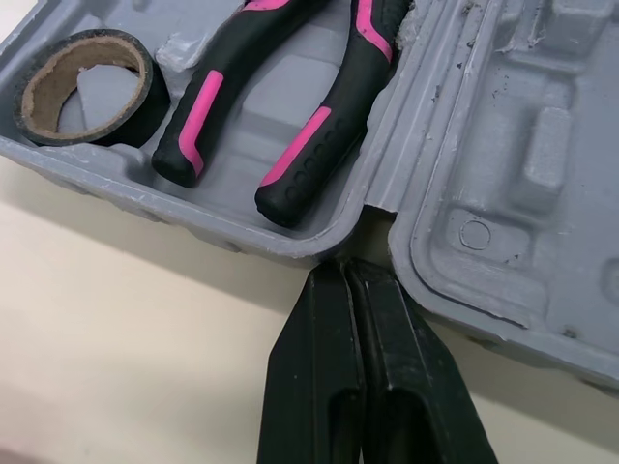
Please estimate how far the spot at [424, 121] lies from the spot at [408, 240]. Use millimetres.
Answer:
Estimated: 32 millimetres.
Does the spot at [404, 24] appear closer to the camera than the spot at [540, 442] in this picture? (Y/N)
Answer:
N
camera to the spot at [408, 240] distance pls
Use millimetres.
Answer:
Its depth is about 80 millimetres.
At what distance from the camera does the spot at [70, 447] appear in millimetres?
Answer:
It's 88 millimetres away.
